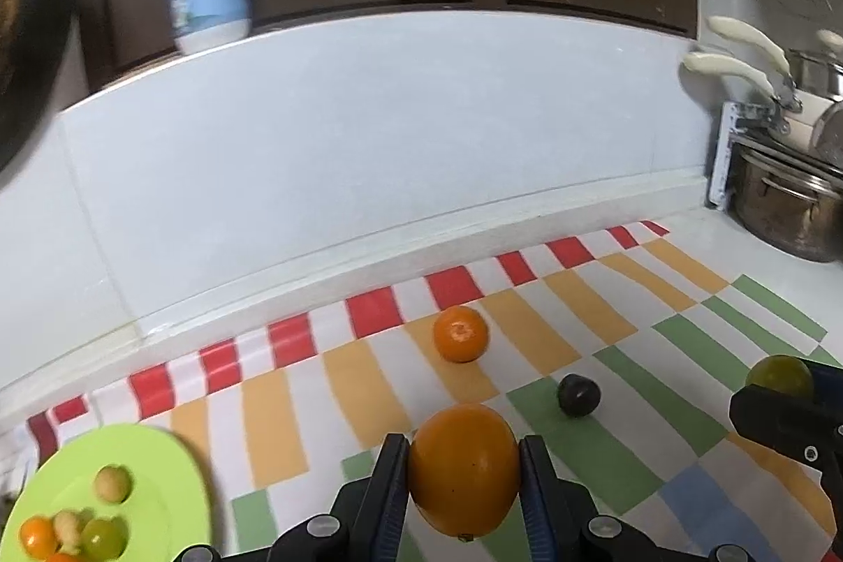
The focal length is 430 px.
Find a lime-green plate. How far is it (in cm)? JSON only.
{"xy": [154, 456], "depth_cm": 23.0}
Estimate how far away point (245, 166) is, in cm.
27.2
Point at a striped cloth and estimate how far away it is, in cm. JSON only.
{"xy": [607, 352], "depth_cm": 31.6}
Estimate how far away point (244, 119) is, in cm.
25.0
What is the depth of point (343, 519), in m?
0.082
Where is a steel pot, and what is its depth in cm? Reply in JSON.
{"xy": [789, 206], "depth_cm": 41.0}
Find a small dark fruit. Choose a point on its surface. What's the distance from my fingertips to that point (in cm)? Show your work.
Where the fingertips would meet: at (462, 450), depth ~ 13.1 cm
Small dark fruit: at (578, 395), depth ~ 25.7 cm
Forward = object depth - fingertip depth = 25.7 - 13.1 = 12.6 cm
Right of the fingertips ~ 7.2 cm
Down from the fingertips ~ 0.0 cm
Total distance = sqrt(forward**2 + right**2 + down**2) = sqrt(12.6**2 + 7.2**2 + 0.0**2) = 14.5 cm
